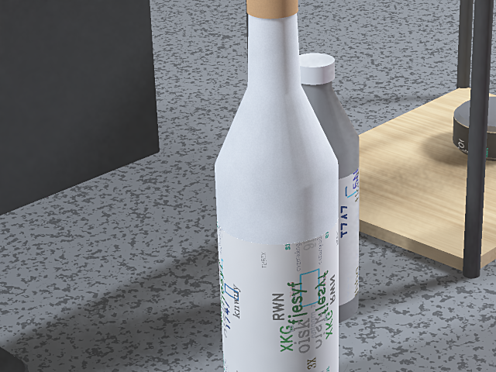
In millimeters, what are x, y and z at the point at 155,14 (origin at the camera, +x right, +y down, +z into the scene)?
(-120, -223, 1698)

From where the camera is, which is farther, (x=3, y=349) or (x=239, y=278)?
(x=3, y=349)

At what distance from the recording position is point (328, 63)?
921mm

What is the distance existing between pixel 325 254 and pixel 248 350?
0.081 m

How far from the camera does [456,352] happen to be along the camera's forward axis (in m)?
0.946

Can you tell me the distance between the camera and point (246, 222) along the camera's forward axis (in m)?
0.784

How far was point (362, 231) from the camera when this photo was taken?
1.121 meters

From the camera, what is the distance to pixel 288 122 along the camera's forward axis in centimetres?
76.9

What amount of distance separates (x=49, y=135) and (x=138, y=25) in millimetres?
111

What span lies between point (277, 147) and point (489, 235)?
37.0cm

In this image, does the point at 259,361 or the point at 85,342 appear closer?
the point at 259,361

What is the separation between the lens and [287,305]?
0.803 meters

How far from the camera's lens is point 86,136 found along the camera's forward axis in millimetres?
996

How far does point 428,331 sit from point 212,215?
26.2 centimetres

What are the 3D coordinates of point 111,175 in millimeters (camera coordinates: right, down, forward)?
(-130, -10, 1245)

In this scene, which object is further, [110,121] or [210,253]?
[210,253]

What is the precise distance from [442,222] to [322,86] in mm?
238

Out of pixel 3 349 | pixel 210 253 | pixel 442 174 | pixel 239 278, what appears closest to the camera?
pixel 239 278

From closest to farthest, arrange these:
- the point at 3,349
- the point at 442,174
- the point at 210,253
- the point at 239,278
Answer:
the point at 239,278 < the point at 3,349 < the point at 210,253 < the point at 442,174

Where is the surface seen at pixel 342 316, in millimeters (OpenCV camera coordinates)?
(72, 99, 988)

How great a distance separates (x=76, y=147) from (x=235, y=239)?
0.241 m

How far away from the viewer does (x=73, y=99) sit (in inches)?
38.44

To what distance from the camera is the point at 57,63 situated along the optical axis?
3.137 ft
